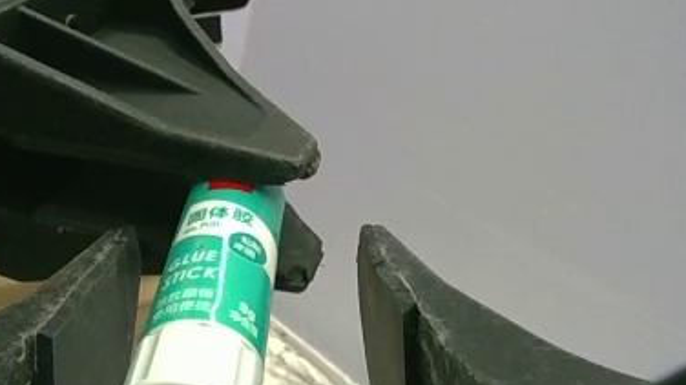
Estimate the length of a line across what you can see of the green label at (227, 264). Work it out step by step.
Actual size: about 1.8 cm
Edges: (170, 253), (272, 273)
Size in the image = sqrt((272 - 170)^2 + (273 - 253)^2) = 104 px
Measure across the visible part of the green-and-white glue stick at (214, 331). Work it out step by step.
Actual size: about 1.8 cm
Edges: (148, 323), (266, 338)
Size in the image = sqrt((266 - 148)^2 + (338 - 323)^2) = 119 px
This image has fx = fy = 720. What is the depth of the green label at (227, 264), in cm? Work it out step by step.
Depth = focal length * actual size / size in the image = 720 * 1.8 / 104 = 12.5 cm
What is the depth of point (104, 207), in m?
0.158
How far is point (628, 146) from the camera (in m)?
0.589
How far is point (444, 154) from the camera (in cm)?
72.4
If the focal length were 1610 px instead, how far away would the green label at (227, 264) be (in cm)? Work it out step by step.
Depth = focal length * actual size / size in the image = 1610 * 1.8 / 104 = 27.9 cm
